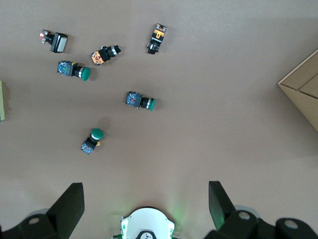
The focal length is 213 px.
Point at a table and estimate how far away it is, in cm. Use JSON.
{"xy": [145, 195], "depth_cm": 72.7}
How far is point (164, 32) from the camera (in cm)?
53.0
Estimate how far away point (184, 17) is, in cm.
54.6
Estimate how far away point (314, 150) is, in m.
0.662
